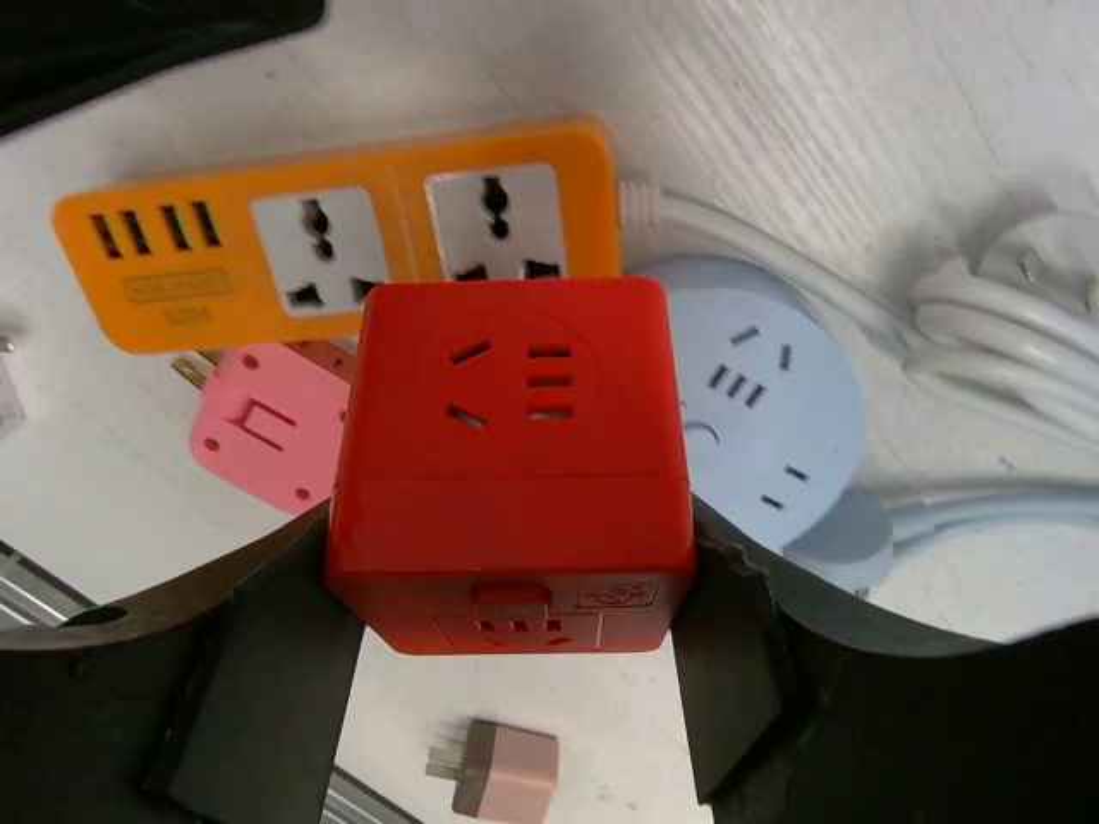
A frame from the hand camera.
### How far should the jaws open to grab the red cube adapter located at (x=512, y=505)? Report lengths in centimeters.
About 5.6 centimeters.

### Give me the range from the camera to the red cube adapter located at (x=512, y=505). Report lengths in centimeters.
About 10.6 centimeters.

